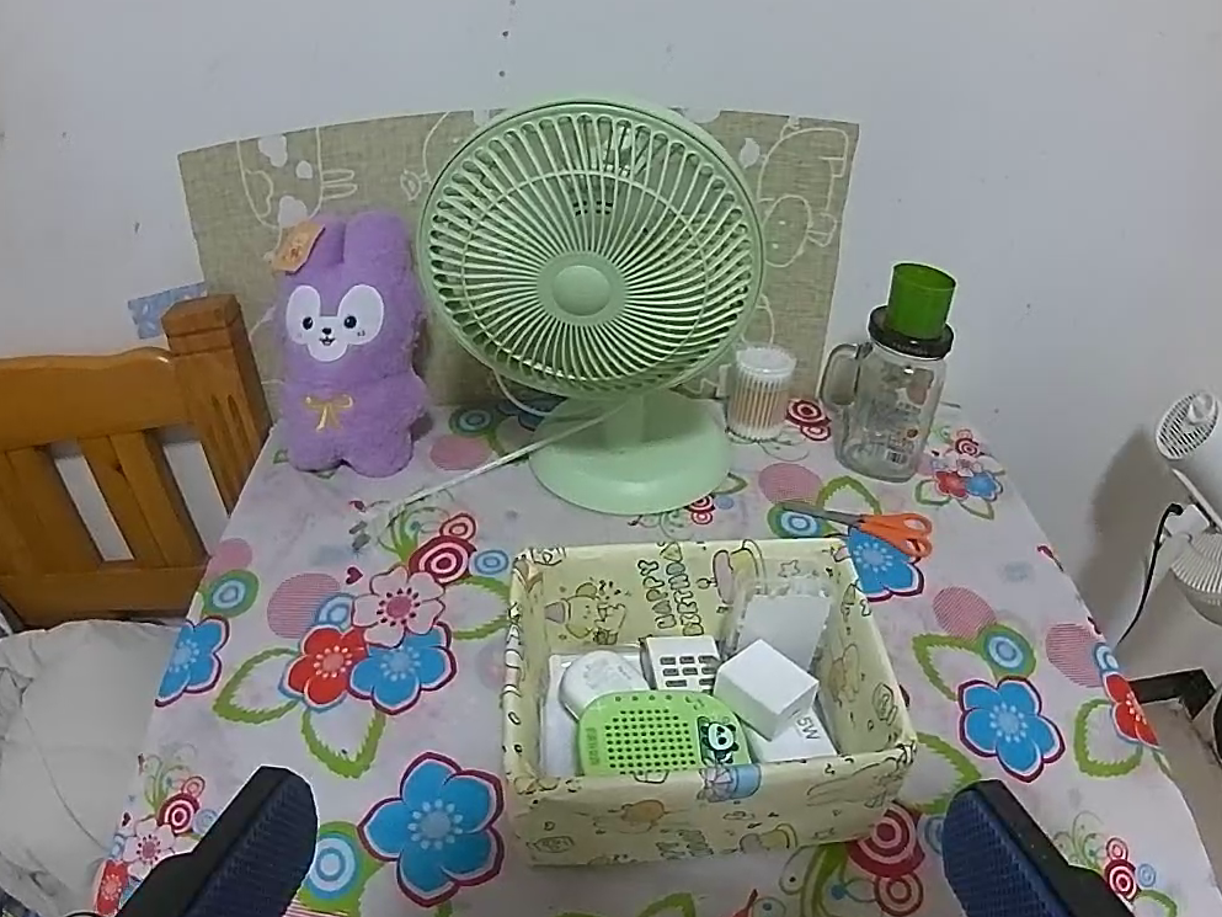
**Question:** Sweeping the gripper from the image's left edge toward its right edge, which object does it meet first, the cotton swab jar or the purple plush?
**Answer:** the purple plush

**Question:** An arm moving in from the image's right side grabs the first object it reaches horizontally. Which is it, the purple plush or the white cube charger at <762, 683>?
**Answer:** the white cube charger

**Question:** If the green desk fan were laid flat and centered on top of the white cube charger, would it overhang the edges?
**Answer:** yes

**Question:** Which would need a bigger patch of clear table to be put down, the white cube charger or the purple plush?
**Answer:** the purple plush

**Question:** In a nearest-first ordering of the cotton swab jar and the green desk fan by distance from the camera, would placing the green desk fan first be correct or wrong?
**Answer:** correct

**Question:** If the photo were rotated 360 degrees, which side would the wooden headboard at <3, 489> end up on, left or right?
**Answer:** left

